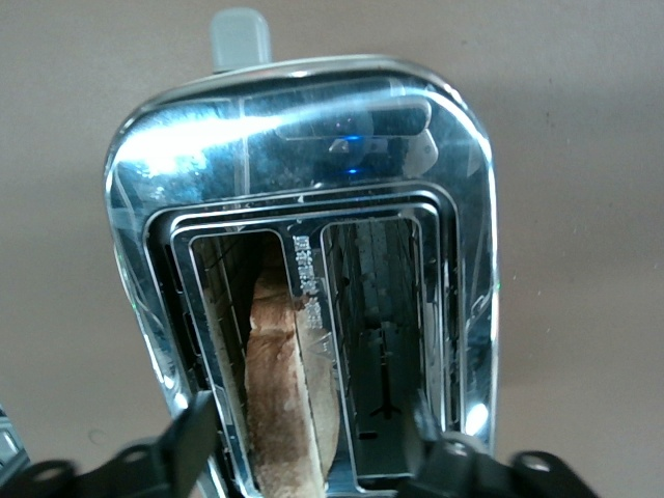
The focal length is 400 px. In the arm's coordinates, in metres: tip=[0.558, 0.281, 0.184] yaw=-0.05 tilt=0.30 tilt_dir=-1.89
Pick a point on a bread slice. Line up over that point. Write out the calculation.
Bread slice: pixel (285, 398)
Where the gripper would land: (310, 405)
Offset right in the image ~ -0.007 m
Offset up in the image ~ 0.016 m
Image right, in the arm's axes = (cos(yaw), sin(yaw)) = (cos(-0.05), sin(-0.05)) = (0.999, -0.050)
Image up, in the arm's axes = (-sin(yaw), cos(yaw)) = (0.050, 0.999)
Move = offset right * image right + offset up * image up = -0.007 * (0.999, -0.050) + 0.016 * (0.050, 0.999) = (-0.006, 0.016) m
New position = tip + move = (0.558, 0.281) + (-0.006, 0.016) = (0.552, 0.297) m
Length of the move = sqrt((-0.006)**2 + 0.016**2) = 0.017 m
Lined up before moving (within 0.02 m)? 0.017 < 0.02, so yes
